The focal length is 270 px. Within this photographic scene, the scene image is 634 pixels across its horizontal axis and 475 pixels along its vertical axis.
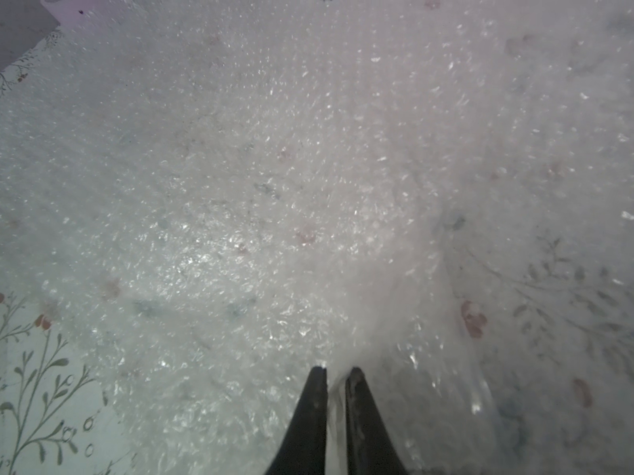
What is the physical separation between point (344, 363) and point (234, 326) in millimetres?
64

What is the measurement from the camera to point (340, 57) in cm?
21.5

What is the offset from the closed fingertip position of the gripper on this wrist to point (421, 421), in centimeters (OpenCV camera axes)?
(3.8, 2.5, 1.8)

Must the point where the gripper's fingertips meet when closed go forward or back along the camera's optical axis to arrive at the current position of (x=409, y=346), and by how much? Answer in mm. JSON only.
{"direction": "forward", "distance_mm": 29}

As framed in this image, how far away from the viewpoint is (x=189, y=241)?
183 mm

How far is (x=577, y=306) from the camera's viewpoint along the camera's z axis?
0.372ft

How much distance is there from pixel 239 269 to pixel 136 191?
115mm

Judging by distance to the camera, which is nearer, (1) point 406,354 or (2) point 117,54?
(1) point 406,354

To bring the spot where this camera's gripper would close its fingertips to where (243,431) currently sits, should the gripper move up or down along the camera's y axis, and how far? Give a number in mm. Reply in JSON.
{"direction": "down", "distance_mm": 37}

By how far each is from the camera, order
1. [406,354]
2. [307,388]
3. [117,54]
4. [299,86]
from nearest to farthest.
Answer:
[307,388] < [406,354] < [299,86] < [117,54]

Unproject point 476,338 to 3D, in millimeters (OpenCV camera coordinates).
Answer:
(75, 44, 120)

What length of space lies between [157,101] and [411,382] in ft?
0.960

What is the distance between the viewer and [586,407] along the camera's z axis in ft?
0.331

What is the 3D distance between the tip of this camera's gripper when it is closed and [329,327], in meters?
0.043

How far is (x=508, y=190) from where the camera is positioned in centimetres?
14.1

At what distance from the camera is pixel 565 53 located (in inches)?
6.44

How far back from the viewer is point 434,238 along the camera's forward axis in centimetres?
14.1

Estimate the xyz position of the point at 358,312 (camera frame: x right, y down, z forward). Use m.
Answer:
(0.022, 0.036, 0.137)

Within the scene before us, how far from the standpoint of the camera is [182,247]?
182 mm

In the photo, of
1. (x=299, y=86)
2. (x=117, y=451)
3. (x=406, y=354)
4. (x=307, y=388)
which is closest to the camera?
(x=307, y=388)

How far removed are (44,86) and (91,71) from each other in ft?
0.196

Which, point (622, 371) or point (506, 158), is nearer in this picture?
point (622, 371)

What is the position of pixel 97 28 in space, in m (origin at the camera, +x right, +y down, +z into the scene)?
(-0.266, -0.238, 0.339)

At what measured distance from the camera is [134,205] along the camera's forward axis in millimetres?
208

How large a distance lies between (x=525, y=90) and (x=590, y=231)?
0.095 meters

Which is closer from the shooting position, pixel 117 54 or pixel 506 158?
pixel 506 158
